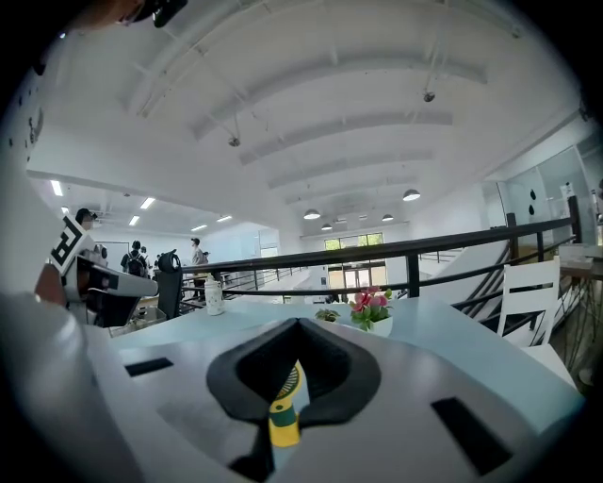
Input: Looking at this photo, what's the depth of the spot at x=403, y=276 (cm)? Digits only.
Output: 561.8
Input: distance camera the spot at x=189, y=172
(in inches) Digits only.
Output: 80.1
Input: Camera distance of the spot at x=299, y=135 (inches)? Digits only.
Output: 108.0
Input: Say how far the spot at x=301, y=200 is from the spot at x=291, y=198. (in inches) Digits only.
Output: 20.2
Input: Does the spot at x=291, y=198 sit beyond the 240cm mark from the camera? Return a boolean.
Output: True
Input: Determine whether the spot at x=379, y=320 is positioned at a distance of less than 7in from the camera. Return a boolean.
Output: False
